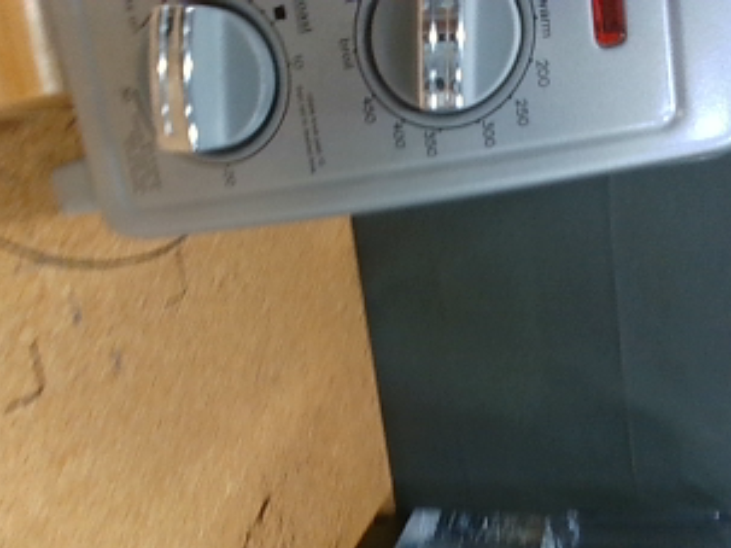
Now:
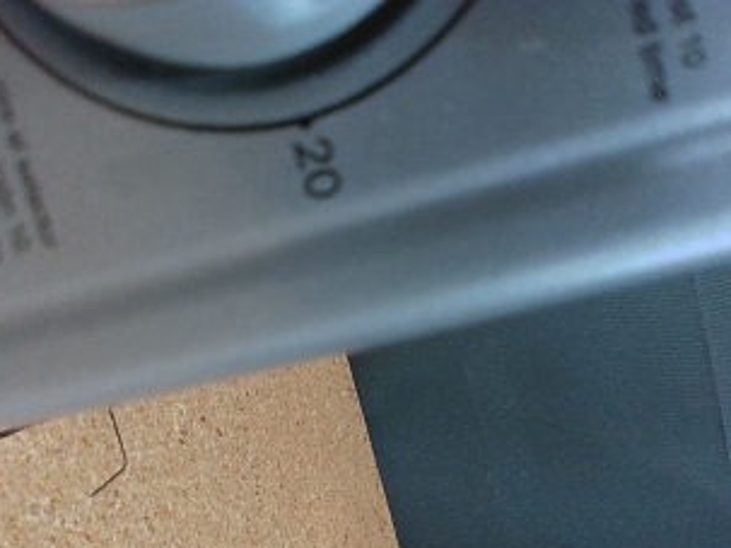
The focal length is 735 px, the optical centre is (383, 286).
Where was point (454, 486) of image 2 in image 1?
[423, 361]
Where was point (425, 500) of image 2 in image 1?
[401, 368]
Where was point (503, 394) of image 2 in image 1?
[465, 298]
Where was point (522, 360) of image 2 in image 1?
[482, 275]
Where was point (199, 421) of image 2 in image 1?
[233, 276]
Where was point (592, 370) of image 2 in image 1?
[531, 288]
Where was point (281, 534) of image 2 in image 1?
[281, 359]
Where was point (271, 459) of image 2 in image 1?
[281, 311]
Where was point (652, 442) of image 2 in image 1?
[568, 347]
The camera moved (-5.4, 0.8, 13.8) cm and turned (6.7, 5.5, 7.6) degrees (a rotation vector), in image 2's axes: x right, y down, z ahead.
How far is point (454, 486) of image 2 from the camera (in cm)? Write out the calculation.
Match in image 1: (423, 361)
Lens distortion: small
With the camera's turn undone = (423, 361) rotated by (-6.7, -5.5, -7.6) degrees = (368, 448)
Parallax in x = 368 - 454 = -86 px
Pixels from centre = 368 - 383 = -15 px
Depth = (focal length * move right - pixels from centre * move ahead) / parallax = (735 * (-5.4) - (-15) * 13.8) / (-86) = (-3969 - (-207)) / (-86) = -3762 / (-86) = 43.7 cm
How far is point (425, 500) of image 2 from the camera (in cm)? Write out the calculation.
Match in image 1: (401, 368)
Lens distortion: small
With the camera's turn undone = (401, 368) rotated by (-6.7, -5.5, -7.6) degrees = (347, 458)
Parallax in x = 347 - 425 = -78 px
Pixels from centre = 347 - 383 = -36 px
Depth = (focal length * move right - pixels from centre * move ahead) / parallax = (735 * (-5.4) - (-36) * 13.8) / (-78) = (-3969 - (-496.8)) / (-78) = -3472.2 / (-78) = 44.5 cm
